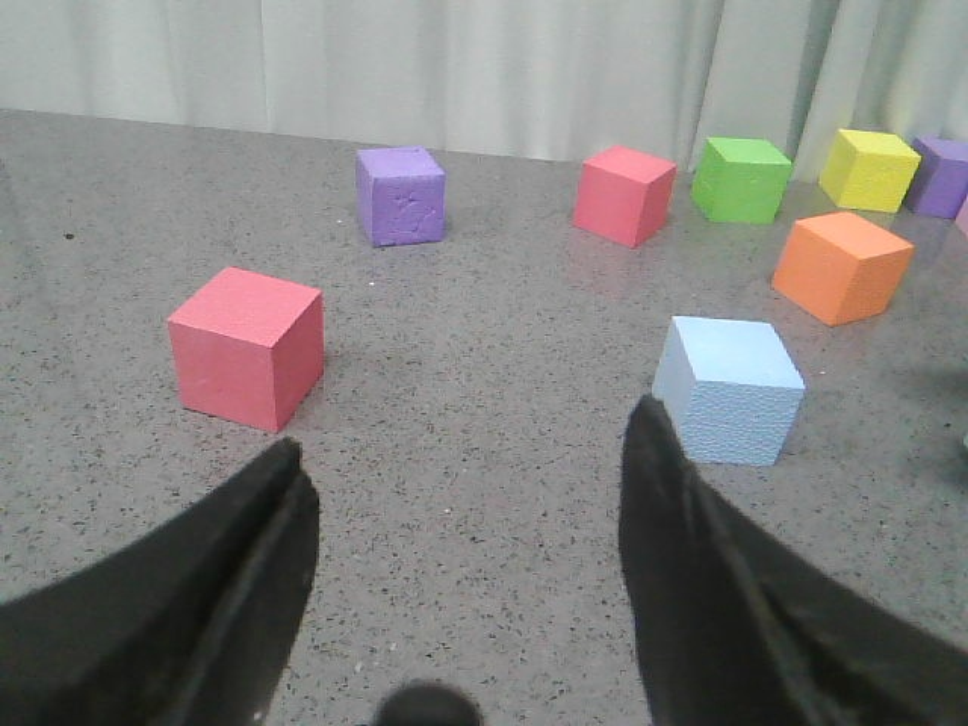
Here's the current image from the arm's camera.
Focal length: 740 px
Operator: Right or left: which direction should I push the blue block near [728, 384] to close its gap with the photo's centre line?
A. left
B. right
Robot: A
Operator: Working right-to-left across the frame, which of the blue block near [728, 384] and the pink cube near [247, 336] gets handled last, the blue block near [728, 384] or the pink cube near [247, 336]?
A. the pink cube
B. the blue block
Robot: A
